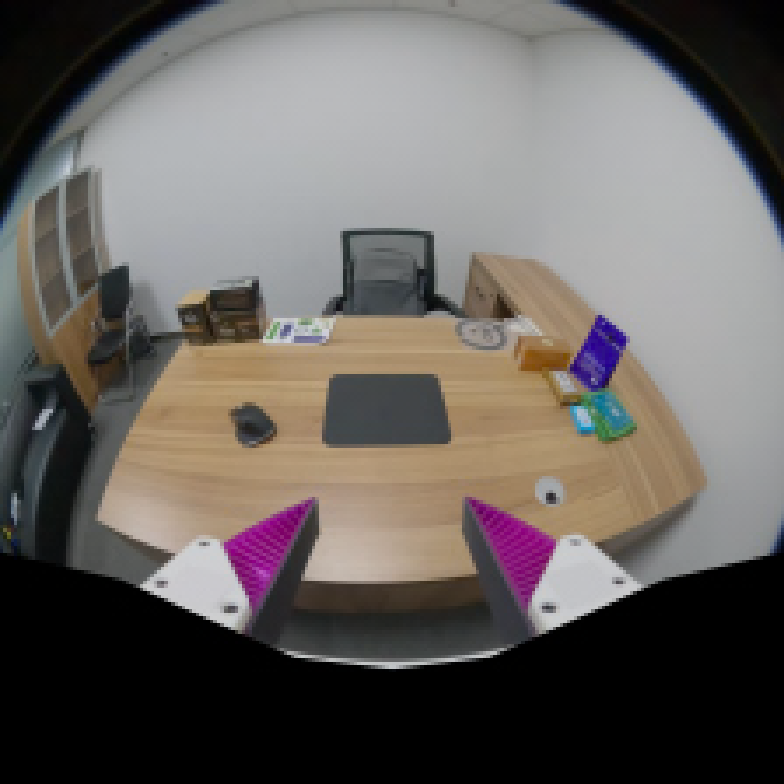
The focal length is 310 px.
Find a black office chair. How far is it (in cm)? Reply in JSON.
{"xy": [386, 271], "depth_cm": 122.3}
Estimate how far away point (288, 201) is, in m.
1.547
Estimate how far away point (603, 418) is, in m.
0.622
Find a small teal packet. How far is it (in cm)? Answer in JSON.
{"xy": [586, 418], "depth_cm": 63.3}
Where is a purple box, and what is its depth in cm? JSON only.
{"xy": [603, 348], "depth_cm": 68.3}
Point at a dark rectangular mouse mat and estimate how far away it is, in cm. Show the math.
Location: (383, 411)
Edge pixels: (327, 411), (446, 411)
Size in the image = 446 - 327 = 119 px
Physical size ≈ 25.4 cm
Depth = focal length · physical size / size in the image = 310 · 25.4 / 119 = 66.2 cm
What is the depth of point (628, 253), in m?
0.873
